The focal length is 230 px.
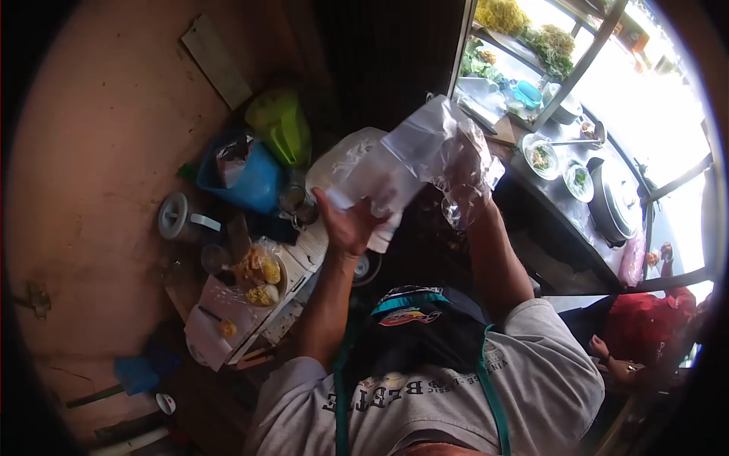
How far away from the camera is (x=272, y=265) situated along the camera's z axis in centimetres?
55.7

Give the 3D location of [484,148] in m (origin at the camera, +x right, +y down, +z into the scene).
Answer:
(0.190, -0.114, 0.315)

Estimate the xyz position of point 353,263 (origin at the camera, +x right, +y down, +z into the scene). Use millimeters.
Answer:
(-16, 79, 436)

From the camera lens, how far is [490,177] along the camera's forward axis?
309 mm

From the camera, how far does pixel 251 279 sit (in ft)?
1.818

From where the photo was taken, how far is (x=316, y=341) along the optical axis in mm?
395

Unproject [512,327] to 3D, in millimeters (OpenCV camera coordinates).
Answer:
(216, 152, 259)

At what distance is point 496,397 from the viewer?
0.491 feet

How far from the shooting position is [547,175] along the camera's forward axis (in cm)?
60.9

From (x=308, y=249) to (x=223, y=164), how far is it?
33.3 centimetres

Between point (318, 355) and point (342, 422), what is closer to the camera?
point (342, 422)

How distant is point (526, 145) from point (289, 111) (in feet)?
2.391

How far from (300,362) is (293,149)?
1.617 ft

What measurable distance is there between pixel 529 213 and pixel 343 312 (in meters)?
0.782

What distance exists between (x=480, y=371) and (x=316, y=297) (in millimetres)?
313

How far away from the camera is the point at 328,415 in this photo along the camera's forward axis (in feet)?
0.618

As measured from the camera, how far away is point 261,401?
0.273 metres

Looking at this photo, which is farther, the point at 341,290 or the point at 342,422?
the point at 341,290

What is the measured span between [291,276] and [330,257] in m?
0.289

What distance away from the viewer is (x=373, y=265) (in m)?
1.280
